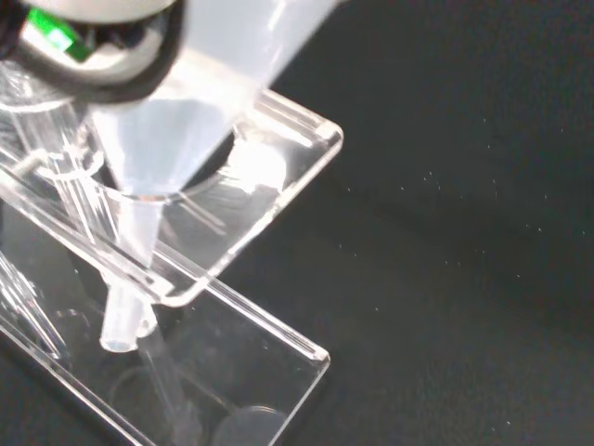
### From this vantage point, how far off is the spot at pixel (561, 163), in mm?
Around 416 mm.

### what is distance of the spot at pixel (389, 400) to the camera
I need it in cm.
Around 30.2 cm.

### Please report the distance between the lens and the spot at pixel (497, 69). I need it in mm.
Around 485 mm.

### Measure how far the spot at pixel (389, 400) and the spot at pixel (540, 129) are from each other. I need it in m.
Around 0.254 m.

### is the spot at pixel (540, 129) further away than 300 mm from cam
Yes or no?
Yes.

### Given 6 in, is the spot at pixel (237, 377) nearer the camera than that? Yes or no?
No.

